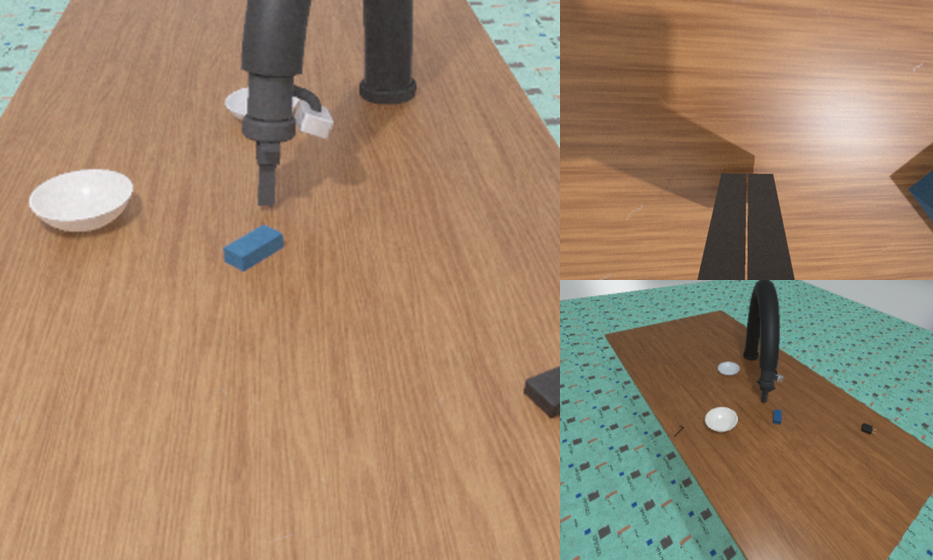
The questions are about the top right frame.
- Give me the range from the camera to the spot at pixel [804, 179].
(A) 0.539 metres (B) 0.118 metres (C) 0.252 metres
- (B)
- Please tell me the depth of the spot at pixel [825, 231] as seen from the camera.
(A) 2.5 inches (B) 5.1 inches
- (B)
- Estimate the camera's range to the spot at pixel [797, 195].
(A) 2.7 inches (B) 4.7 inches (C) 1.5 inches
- (B)
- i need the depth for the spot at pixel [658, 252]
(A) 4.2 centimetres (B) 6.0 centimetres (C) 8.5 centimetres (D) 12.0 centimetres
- (D)
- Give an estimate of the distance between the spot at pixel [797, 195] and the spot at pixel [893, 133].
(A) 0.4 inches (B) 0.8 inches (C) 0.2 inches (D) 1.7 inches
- (D)
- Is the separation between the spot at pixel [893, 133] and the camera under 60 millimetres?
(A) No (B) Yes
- (A)
